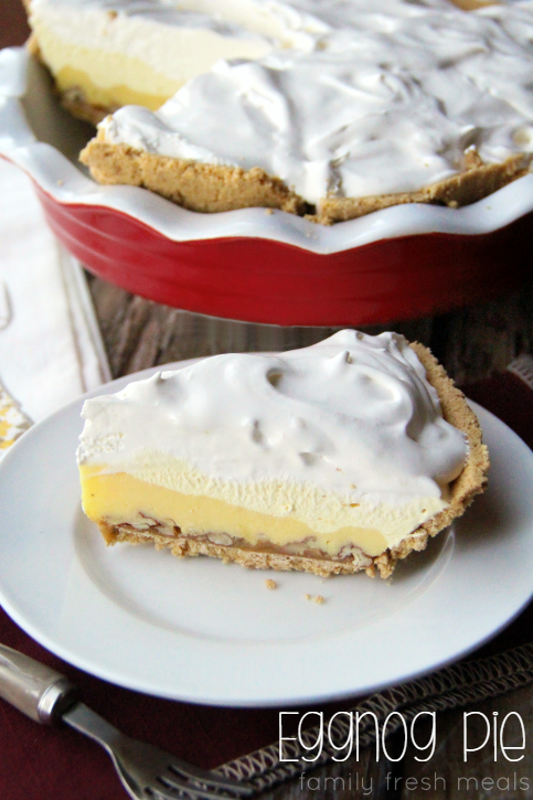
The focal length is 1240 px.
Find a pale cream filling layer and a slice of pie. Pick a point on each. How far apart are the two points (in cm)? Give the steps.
Pale cream filling layer: pixel (248, 509), depth ≈ 38.5 cm
Slice of pie: pixel (287, 456), depth ≈ 37.2 cm
Offset in the image plane ≈ 2.1 cm
Depth offset = 38.5 − 37.2 = 1.3 cm
Total distance = √(offset in the image plane² + depth offset²) = √(2.1² + 1.3²) = 2.5 cm
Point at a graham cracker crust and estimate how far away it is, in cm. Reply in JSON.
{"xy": [340, 567], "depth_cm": 38.7}
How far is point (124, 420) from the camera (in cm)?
37.9
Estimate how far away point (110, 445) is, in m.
0.382
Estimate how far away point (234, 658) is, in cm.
35.1
